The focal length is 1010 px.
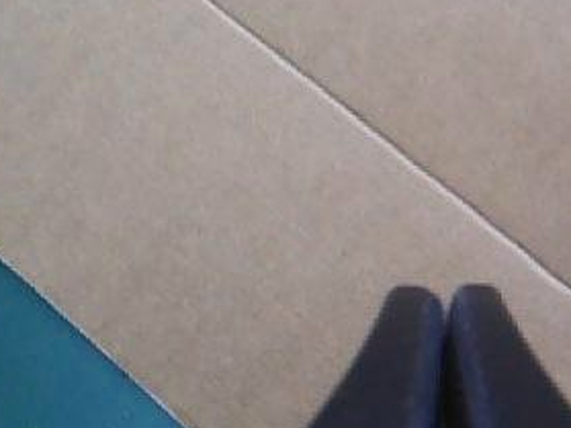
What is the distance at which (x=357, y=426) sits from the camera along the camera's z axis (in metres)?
0.089

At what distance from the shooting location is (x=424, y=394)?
0.311ft

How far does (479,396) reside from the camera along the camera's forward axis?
0.093 m

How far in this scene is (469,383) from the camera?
3.79 inches

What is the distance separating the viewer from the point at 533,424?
3.45 inches

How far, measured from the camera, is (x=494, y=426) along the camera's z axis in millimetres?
88

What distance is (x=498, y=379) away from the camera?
9.5 cm
